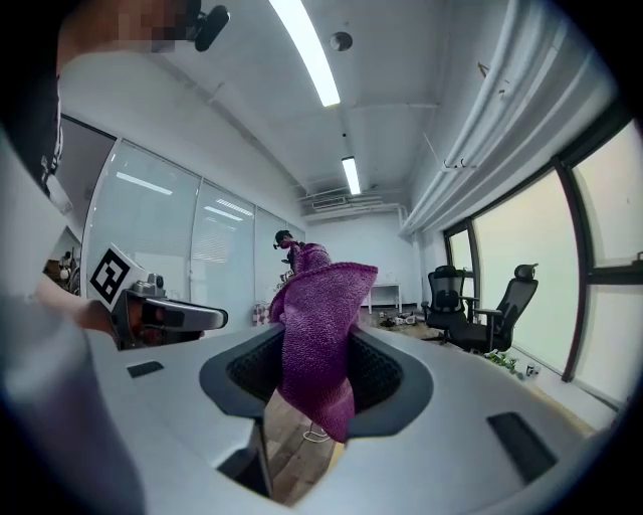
the surface at (x=183, y=228) depth (from camera): 1.4 m
how much farther the surface at (x=376, y=228) is than the surface at (x=344, y=167): 1.8 m
the surface at (x=264, y=290) minus the surface at (x=320, y=118) depth: 0.8 m
Euclidean the surface at (x=376, y=228)–the surface at (x=264, y=290): 3.4 m
the surface at (x=383, y=216) depth (from camera): 4.1 m
the surface at (x=254, y=256) camera range: 2.5 m
